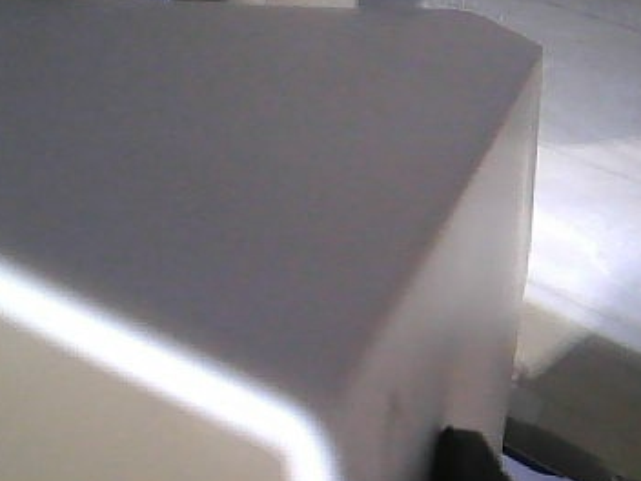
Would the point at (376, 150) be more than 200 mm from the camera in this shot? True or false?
false
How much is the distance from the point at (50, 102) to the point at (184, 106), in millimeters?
23 mm
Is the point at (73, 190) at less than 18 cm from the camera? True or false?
true
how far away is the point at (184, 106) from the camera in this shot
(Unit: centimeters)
15.6 cm
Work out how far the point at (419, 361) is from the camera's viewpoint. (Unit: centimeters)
11.9 cm
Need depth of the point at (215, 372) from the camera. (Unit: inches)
3.3 in
